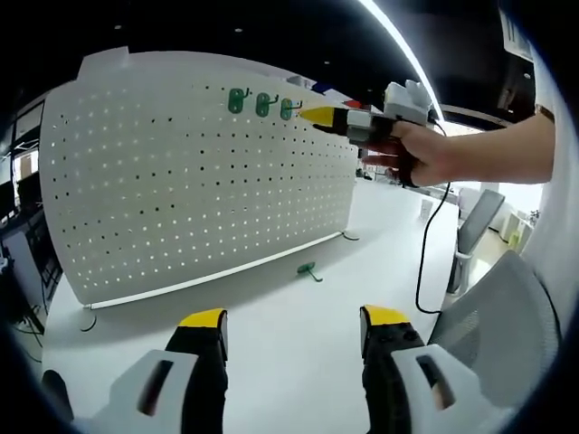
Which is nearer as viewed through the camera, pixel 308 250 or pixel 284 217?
pixel 284 217

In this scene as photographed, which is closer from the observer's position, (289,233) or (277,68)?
(289,233)

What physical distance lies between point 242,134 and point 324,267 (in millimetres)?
313

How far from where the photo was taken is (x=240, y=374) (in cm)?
16.9

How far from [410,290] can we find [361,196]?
2.827 feet

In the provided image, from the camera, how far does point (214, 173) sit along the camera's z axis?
27.9 centimetres

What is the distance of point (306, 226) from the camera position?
464 millimetres

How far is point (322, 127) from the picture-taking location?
10.82 inches

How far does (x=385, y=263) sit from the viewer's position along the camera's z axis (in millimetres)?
429

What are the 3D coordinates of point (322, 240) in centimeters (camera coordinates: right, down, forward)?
(8.5, 5.4, 52.8)

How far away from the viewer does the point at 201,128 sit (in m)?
0.239

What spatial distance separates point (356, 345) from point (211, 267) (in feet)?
0.920

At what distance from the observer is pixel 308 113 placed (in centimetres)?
24.9

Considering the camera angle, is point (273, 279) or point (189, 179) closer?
point (189, 179)

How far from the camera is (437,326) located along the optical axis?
227 mm

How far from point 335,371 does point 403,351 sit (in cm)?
18.9

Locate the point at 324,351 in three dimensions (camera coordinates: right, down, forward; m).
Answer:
(0.044, 0.175, 0.213)

